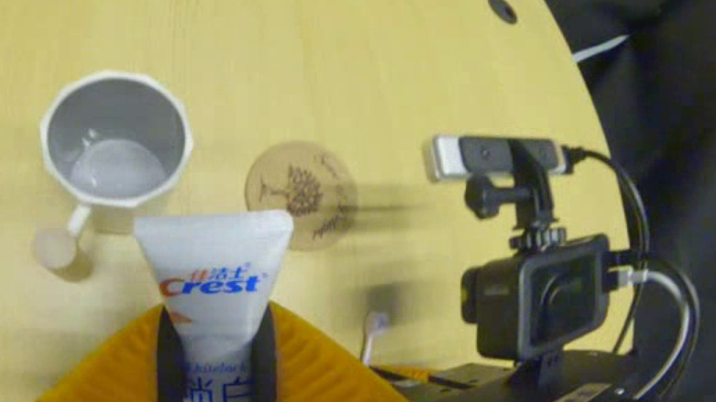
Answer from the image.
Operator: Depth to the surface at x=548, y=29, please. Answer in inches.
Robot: 27.0 inches
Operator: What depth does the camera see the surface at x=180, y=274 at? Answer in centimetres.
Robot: 11.3 centimetres
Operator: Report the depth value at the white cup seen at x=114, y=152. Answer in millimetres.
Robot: 317 millimetres
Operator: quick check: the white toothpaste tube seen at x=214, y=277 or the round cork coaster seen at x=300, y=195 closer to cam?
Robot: the white toothpaste tube
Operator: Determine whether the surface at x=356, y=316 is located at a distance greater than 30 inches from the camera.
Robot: no
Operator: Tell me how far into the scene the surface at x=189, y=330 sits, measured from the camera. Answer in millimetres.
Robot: 117 millimetres
